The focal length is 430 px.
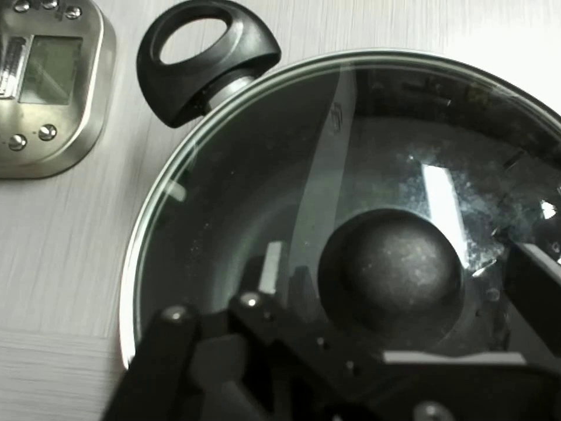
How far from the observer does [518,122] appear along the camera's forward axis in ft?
0.728

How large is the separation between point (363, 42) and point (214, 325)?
1.049ft

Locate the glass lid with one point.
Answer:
(373, 187)

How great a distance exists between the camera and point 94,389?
12.44 inches

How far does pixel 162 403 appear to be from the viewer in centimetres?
8.4

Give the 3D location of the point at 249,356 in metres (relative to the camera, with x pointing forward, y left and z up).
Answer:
(0.113, 0.008, -0.038)

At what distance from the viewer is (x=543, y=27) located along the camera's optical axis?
1.139ft

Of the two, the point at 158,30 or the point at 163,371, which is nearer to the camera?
the point at 163,371

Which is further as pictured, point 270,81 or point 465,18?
point 465,18

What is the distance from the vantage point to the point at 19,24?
1.244 ft

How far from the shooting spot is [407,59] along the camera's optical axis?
9.01 inches

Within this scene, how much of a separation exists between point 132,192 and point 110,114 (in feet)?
0.248

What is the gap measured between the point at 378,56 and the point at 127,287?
178 millimetres

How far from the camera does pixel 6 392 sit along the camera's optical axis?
12.82 inches

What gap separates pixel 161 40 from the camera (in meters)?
0.255

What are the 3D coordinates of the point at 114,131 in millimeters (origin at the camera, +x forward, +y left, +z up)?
(374, 139, 66)

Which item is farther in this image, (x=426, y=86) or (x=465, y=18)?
(x=465, y=18)

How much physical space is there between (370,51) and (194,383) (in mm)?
190
